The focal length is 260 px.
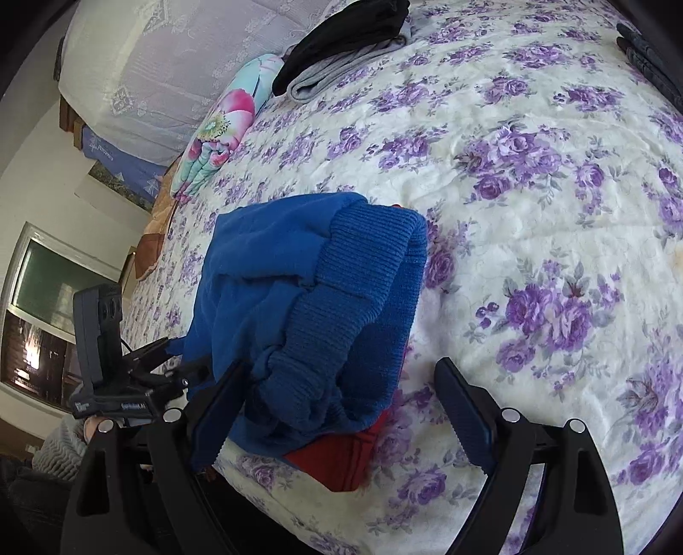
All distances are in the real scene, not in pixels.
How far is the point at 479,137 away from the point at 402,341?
0.133 meters

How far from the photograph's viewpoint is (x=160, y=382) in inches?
5.95

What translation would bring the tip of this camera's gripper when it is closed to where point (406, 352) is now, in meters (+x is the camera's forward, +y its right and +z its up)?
(-0.014, 0.028, 0.008)

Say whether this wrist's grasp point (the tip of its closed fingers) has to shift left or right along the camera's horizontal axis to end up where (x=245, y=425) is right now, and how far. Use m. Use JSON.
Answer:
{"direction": "left", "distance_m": 0.047}

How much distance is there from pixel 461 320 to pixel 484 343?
0.015 m

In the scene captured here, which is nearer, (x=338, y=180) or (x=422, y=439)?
(x=422, y=439)

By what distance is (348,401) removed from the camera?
0.099 meters

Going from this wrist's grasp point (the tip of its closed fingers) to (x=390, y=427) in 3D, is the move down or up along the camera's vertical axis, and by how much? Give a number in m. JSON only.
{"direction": "down", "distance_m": 0.025}

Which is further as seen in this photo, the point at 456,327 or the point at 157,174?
the point at 157,174

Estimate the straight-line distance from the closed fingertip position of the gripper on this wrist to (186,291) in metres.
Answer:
0.344

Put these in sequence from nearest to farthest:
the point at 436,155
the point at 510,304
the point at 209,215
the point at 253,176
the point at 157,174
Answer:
the point at 510,304
the point at 436,155
the point at 253,176
the point at 209,215
the point at 157,174

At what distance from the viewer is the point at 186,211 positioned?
2.045ft

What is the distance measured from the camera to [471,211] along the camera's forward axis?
118mm

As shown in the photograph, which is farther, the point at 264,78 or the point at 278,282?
the point at 264,78

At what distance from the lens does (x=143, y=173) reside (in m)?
1.087

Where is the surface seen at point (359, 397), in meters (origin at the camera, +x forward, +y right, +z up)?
(0.099, 0.006, -0.043)

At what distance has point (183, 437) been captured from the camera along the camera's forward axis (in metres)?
0.060

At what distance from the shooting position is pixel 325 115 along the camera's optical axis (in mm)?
277

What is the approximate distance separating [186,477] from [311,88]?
49.3 centimetres

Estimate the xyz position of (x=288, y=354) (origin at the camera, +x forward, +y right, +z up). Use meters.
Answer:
(0.095, -0.020, -0.024)

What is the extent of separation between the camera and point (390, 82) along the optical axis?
8.63 inches

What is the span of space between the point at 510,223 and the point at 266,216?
4.94 inches

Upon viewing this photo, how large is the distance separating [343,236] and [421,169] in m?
0.092

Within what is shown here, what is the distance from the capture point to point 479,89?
14.0 cm

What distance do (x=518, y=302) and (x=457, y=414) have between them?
2.00 inches

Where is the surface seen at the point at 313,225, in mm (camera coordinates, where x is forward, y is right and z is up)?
(105, -12, 27)

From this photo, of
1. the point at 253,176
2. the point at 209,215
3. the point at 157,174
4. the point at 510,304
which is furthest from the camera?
the point at 157,174
